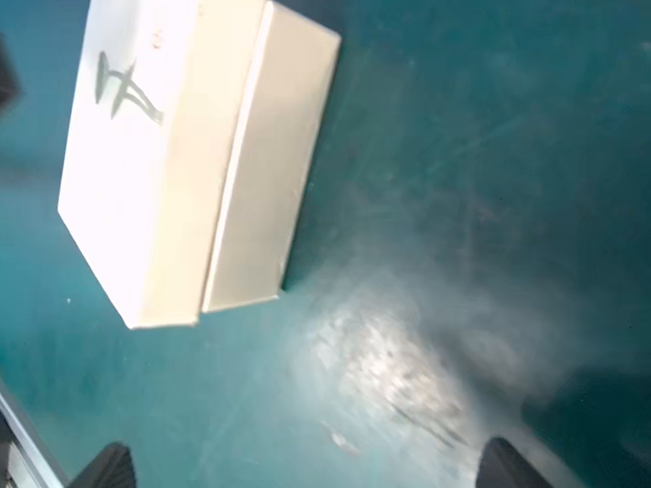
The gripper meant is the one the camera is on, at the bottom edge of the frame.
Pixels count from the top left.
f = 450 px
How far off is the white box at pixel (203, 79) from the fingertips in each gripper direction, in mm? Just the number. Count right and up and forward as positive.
(-24, +67, +55)
